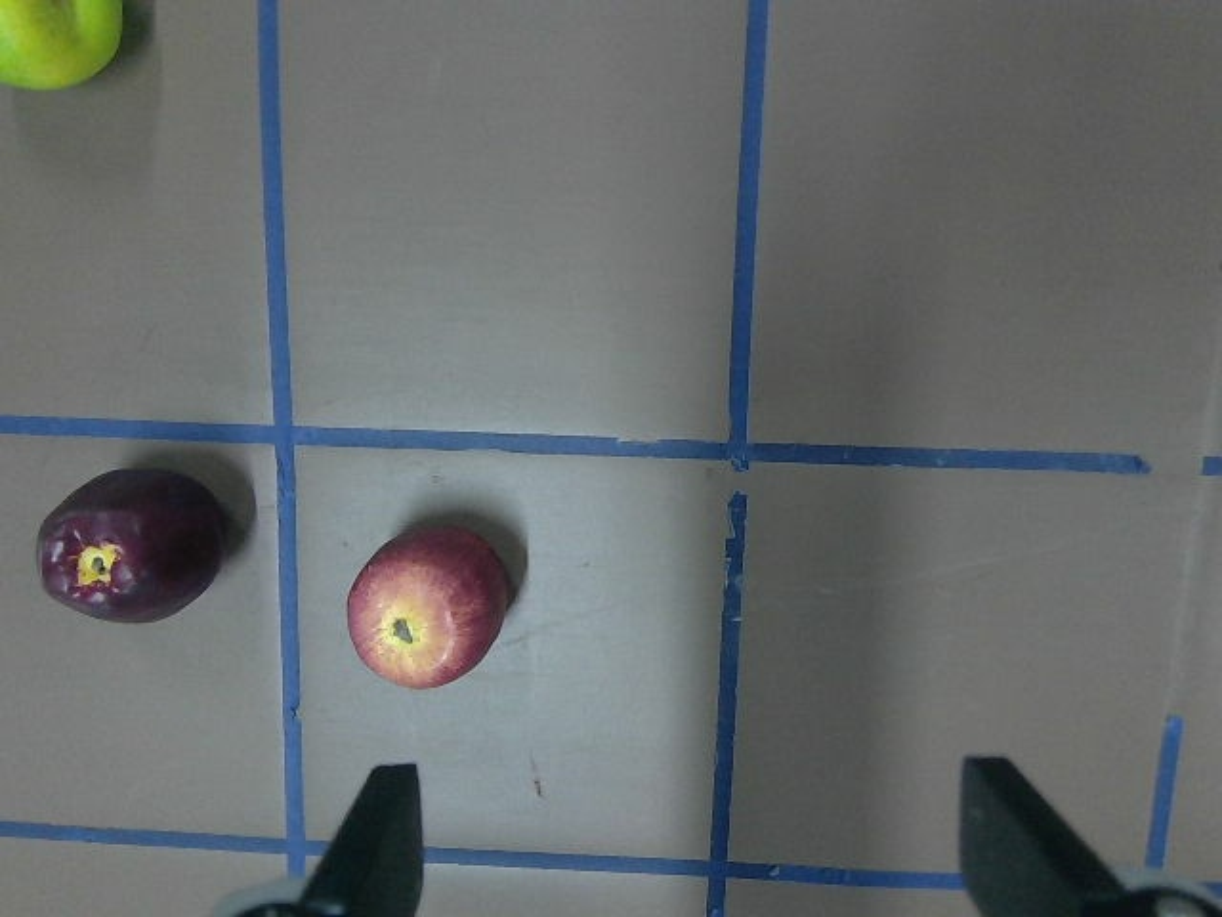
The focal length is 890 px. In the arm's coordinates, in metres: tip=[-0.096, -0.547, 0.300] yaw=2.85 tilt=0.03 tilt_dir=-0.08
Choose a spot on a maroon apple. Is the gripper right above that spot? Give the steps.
Maroon apple: pixel (134, 543)
Spot straight below the gripper: (662, 500)
Gap right in the image: about -0.245 m
Gap up in the image: about -0.005 m
Image right, in the arm's axes = (cos(yaw), sin(yaw)) = (cos(2.85), sin(2.85)) = (-0.958, 0.287)
Image up, in the arm's axes = (-sin(yaw), cos(yaw)) = (-0.287, -0.958)
Move = gap right * image right + gap up * image up = -0.245 * (-0.958, 0.287) + (-0.005) * (-0.287, -0.958) = (0.236, -0.066) m
Target = tip + move = (-0.096, -0.547) + (0.236, -0.066) = (0.140, -0.613) m
Distance to move = sqrt(0.236^2 + (-0.066)^2) = 0.245 m
Lined up (within 0.02 m)? 0.245 >= 0.02, so no
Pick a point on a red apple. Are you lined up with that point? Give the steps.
Red apple: pixel (430, 597)
Spot straight below the gripper: (662, 500)
Gap right in the image: about -0.110 m
Gap up in the image: about -0.033 m
Image right, in the arm's axes = (cos(yaw), sin(yaw)) = (cos(2.85), sin(2.85)) = (-0.958, 0.287)
Image up, in the arm's axes = (-sin(yaw), cos(yaw)) = (-0.287, -0.958)
Move = gap right * image right + gap up * image up = -0.110 * (-0.958, 0.287) + (-0.033) * (-0.287, -0.958) = (0.115, 0.000) m
Target = tip + move = (-0.096, -0.547) + (0.115, 0.000) = (0.019, -0.547) m
Distance to move = sqrt(0.115^2 + 0.000^2) = 0.115 m
Lined up (within 0.02 m)? 0.115 >= 0.02, so no
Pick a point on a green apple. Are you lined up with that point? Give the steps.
Green apple: pixel (58, 42)
Spot straight below the gripper: (662, 500)
Gap right in the image: about -0.268 m
Gap up in the image: about 0.222 m
Image right, in the arm's axes = (cos(yaw), sin(yaw)) = (cos(2.85), sin(2.85)) = (-0.958, 0.287)
Image up, in the arm's axes = (-sin(yaw), cos(yaw)) = (-0.287, -0.958)
Move = gap right * image right + gap up * image up = -0.268 * (-0.958, 0.287) + 0.222 * (-0.287, -0.958) = (0.193, -0.290) m
Target = tip + move = (-0.096, -0.547) + (0.193, -0.290) = (0.097, -0.837) m
Distance to move = sqrt(0.193^2 + (-0.290)^2) = 0.348 m
Lined up (within 0.02 m)? 0.348 >= 0.02, so no
